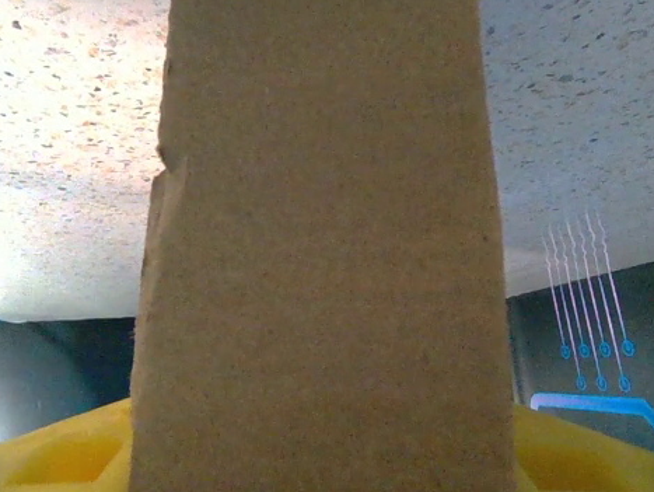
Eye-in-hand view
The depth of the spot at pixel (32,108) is 15.3 centimeters.
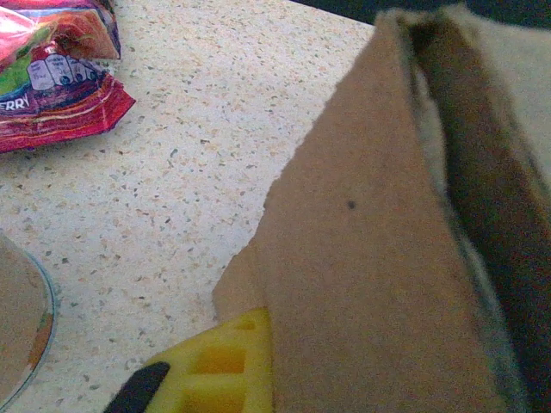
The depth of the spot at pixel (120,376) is 12.7 centimeters.
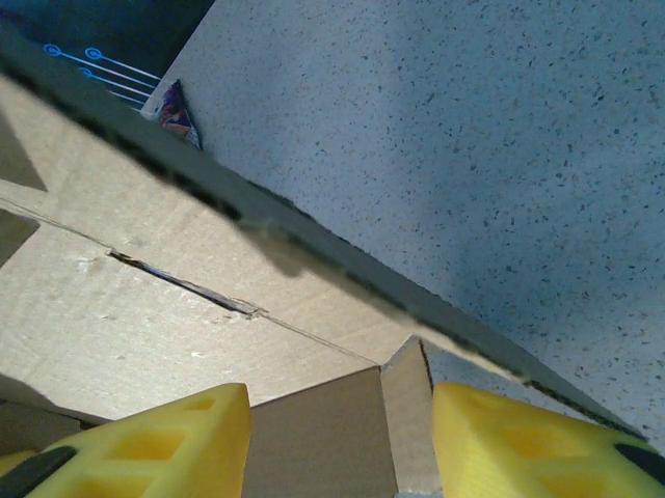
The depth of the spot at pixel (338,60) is 33.9 centimeters.
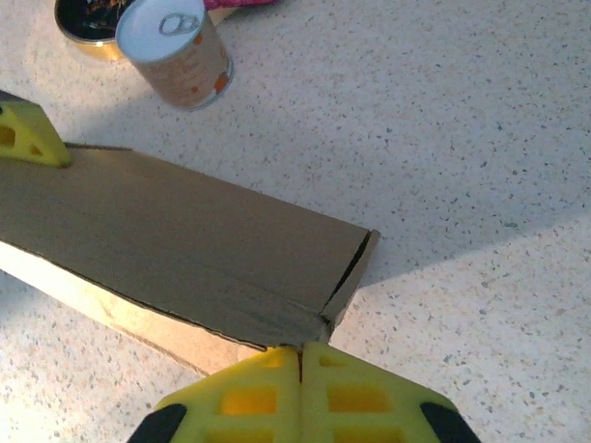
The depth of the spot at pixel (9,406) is 27.6 centimeters.
